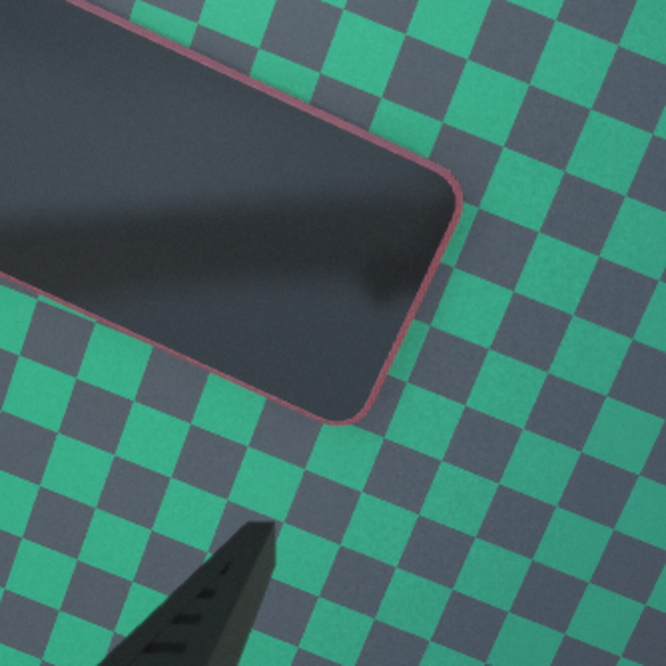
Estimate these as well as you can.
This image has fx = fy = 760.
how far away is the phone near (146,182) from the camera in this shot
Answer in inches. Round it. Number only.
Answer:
8
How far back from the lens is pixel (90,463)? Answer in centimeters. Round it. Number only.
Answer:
24
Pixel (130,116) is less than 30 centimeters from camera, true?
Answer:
yep
